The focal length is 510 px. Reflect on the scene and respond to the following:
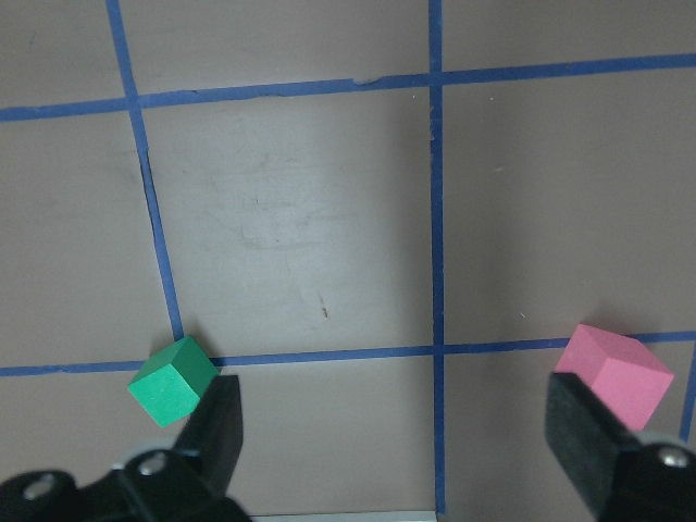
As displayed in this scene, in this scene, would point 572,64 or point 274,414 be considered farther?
point 274,414

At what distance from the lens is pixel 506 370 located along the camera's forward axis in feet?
1.585

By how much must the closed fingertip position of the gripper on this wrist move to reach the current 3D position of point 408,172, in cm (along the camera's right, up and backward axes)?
(3.1, 11.1, -26.3)

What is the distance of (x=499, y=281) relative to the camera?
45.3cm

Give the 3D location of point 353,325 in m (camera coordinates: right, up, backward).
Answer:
(-0.003, -0.061, -0.471)

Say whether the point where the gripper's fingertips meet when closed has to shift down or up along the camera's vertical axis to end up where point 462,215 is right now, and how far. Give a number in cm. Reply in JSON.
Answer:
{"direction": "up", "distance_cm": 7.6}

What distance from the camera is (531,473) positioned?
0.524 meters

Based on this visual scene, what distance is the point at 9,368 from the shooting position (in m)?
0.494

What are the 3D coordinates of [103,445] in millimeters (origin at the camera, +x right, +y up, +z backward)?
(-261, -192, -523)

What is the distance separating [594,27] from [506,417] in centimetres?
35.2

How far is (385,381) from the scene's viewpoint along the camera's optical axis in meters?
0.491

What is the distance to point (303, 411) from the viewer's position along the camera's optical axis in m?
0.505

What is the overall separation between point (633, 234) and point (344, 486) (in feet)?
1.230

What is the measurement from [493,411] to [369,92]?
322 mm

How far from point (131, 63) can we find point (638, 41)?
39.2cm

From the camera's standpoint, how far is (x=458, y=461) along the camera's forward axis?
52.1cm

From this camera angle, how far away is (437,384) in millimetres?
490

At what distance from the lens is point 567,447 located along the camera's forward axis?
0.130m

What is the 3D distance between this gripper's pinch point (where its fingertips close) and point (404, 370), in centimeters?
33.5

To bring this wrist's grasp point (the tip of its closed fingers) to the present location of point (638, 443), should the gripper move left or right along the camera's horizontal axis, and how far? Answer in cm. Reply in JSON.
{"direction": "right", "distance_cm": 4.9}

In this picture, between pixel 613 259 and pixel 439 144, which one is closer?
pixel 439 144

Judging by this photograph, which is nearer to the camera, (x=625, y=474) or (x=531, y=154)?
(x=625, y=474)

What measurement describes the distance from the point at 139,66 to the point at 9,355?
1.010 feet

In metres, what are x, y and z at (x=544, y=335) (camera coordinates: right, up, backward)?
(0.173, -0.070, -0.470)

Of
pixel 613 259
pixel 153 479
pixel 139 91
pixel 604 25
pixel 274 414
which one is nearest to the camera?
pixel 153 479

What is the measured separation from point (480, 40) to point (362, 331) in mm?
264

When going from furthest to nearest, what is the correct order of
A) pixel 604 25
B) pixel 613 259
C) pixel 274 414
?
pixel 274 414 > pixel 613 259 > pixel 604 25
